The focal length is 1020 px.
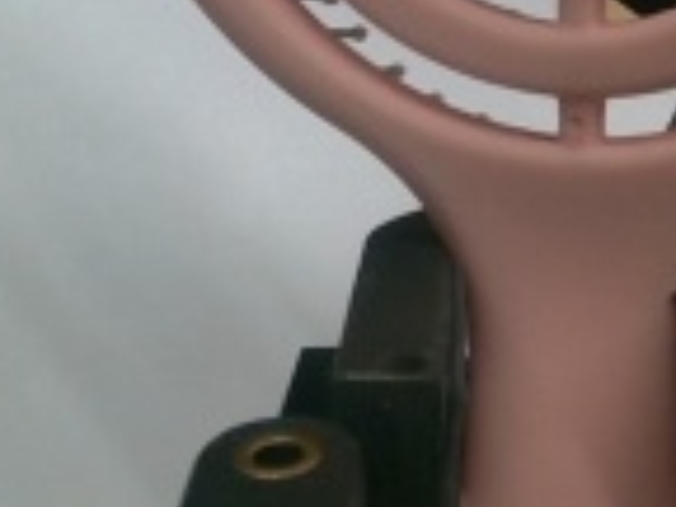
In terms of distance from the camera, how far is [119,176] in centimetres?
28.7

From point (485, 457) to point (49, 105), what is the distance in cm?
24.7

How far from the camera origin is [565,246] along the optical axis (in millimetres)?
75

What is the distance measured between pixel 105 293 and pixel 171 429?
4.3cm

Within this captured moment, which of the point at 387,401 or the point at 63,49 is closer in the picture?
the point at 387,401

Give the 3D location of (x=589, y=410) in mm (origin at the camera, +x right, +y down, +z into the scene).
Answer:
(19, 12, 77)

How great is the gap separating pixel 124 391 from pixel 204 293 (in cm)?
3.9

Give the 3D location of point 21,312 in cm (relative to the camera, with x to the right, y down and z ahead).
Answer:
(-6.9, 1.3, 23.7)

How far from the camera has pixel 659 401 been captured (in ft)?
0.256

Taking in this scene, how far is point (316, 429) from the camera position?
68 mm

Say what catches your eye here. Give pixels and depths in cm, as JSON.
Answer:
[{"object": "handle", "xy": [575, 438], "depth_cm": 7.7}]

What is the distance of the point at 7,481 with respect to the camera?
202mm

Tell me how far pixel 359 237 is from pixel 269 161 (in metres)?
0.039

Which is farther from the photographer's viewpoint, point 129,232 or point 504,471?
point 129,232

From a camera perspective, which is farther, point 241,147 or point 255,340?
point 241,147

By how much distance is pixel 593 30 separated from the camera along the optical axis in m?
0.068

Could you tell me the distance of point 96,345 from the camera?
236 mm

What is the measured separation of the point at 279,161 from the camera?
0.316 m
